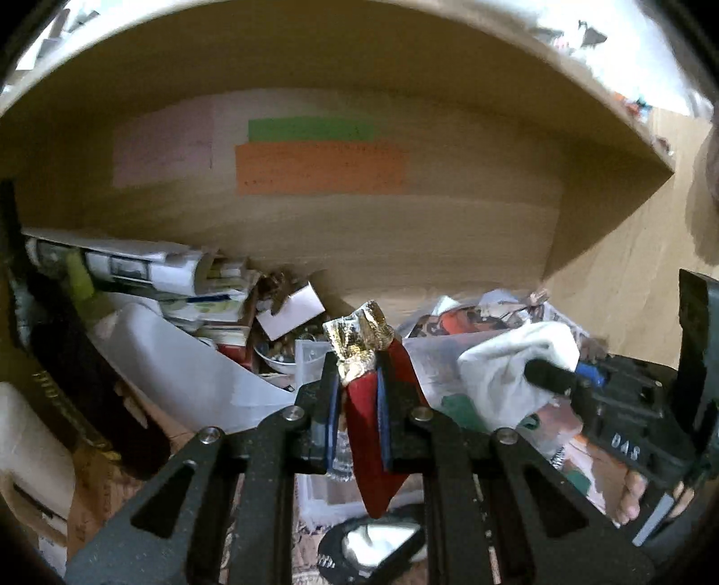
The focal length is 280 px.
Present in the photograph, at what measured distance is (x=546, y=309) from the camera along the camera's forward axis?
0.45 m

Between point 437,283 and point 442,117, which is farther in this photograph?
point 437,283

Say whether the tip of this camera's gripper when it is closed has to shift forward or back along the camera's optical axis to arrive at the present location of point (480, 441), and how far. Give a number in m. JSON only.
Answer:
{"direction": "back", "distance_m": 0.061}

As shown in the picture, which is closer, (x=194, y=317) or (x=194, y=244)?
(x=194, y=317)

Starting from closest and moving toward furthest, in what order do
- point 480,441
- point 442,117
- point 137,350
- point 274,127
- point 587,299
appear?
point 480,441 → point 137,350 → point 274,127 → point 442,117 → point 587,299

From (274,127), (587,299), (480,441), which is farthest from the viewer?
(587,299)

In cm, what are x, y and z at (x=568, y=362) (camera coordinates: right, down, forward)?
(14.1, 4.8, 14.3)

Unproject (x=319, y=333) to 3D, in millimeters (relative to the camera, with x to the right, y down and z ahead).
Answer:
(-48, 51, 327)

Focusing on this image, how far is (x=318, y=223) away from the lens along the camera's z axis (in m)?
0.33

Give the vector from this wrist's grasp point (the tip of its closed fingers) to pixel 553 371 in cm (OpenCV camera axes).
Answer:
(12.7, 1.8, 1.3)

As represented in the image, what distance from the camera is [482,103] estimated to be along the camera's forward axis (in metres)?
0.25

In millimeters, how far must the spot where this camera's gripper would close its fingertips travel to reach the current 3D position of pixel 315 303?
180

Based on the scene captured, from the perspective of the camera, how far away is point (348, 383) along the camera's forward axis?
4.20 inches

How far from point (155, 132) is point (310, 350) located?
1.029ft

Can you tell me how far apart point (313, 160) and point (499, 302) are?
1.302ft

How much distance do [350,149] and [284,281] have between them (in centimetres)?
17.0

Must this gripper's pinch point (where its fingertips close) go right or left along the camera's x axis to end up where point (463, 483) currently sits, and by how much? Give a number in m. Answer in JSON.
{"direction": "right", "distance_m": 0.024}

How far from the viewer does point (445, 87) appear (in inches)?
8.46

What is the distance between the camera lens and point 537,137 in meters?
0.32

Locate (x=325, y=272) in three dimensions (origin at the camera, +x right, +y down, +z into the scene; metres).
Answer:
(-0.046, -0.025, 0.366)

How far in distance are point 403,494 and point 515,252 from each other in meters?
0.42

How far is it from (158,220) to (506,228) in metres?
0.51

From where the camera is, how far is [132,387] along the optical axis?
16.6 cm

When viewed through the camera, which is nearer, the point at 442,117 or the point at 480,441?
the point at 480,441

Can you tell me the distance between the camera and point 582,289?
1.198ft

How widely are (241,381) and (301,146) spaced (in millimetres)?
267

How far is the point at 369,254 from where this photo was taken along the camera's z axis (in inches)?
14.51
